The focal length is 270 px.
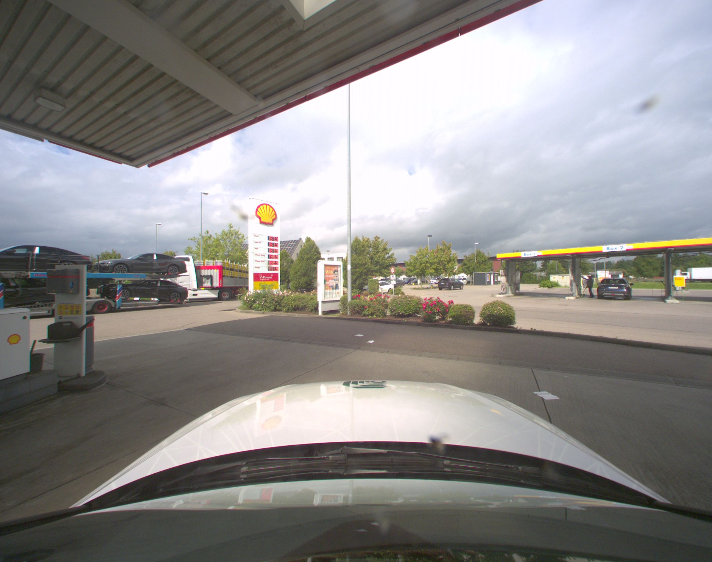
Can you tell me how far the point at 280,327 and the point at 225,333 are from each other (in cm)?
176

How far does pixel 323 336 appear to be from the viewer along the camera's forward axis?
7732mm

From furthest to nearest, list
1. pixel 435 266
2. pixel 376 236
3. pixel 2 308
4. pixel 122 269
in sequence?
pixel 435 266
pixel 376 236
pixel 122 269
pixel 2 308

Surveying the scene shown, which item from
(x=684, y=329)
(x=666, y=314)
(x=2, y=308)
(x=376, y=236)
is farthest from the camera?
(x=376, y=236)

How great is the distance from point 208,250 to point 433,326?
240 ft

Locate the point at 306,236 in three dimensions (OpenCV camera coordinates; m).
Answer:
(-6.99, -5.38, 34.23)

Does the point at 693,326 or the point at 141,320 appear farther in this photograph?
the point at 141,320

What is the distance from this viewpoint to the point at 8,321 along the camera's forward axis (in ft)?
10.6

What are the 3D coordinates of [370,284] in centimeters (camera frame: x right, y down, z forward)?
(91, 48, 2602)

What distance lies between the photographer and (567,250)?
1947 centimetres

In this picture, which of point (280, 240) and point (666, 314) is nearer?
point (666, 314)

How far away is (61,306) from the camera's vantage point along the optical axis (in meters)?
4.22

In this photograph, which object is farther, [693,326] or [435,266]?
[435,266]

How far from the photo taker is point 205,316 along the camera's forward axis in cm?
1359

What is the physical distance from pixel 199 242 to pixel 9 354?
74089mm

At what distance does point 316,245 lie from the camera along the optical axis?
112 feet

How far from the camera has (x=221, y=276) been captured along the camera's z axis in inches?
917

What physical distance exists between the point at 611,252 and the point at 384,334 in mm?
23404

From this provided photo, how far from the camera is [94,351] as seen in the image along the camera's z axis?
4446mm

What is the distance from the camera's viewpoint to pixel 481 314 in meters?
8.63

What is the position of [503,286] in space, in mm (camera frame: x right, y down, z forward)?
(12387, 604, 23245)

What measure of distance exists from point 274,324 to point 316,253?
24.4 meters

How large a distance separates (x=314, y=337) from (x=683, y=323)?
13331 mm
